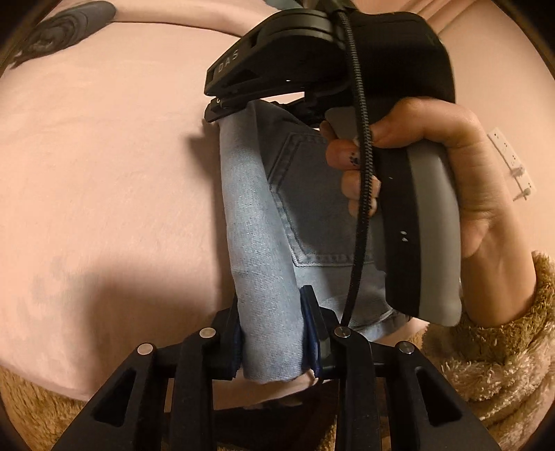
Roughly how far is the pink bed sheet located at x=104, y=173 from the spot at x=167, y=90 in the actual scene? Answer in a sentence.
The spot at x=167, y=90 lies at a distance from the pink bed sheet located at x=104, y=173 of about 0.111 m.
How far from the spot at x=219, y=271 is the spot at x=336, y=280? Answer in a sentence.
The segment joining the spot at x=336, y=280 and the spot at x=219, y=271 has a length of 0.079 m.
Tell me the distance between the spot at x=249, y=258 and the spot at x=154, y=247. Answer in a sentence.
The actual distance between the spot at x=249, y=258 and the spot at x=154, y=247 is close to 0.052 m.
